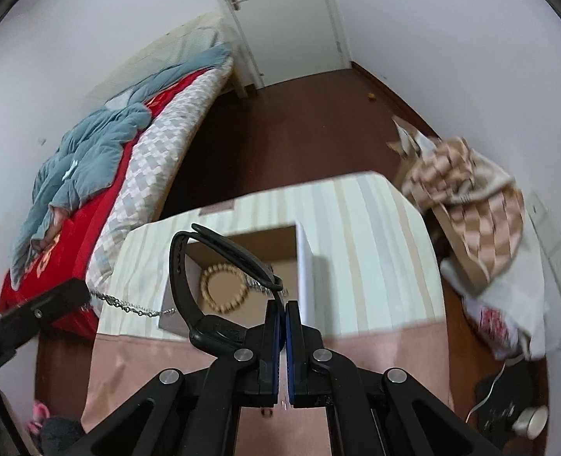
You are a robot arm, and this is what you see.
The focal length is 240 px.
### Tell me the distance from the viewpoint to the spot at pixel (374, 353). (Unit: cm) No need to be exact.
~22 centimeters

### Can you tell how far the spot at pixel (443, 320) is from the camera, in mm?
~219 millimeters

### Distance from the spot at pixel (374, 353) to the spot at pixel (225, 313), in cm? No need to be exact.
~19 centimeters

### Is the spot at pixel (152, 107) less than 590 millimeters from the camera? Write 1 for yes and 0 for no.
0

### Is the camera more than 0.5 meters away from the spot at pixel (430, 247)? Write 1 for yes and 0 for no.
0

